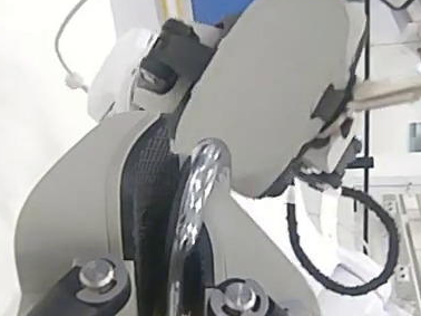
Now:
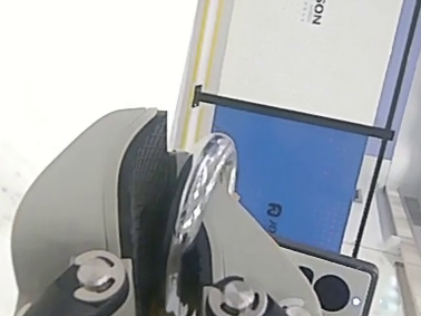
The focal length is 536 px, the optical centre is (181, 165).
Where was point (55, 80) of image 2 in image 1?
out of view
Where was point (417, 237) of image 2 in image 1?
out of view
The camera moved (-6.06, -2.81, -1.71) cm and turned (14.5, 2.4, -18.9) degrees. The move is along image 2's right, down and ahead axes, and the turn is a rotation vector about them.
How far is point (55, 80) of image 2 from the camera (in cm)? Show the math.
In image 1: out of view, so can't triangulate
Depth ≈ 37.5 cm
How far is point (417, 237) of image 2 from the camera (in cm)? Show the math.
In image 1: out of view, so can't triangulate
Depth ≈ 851.6 cm
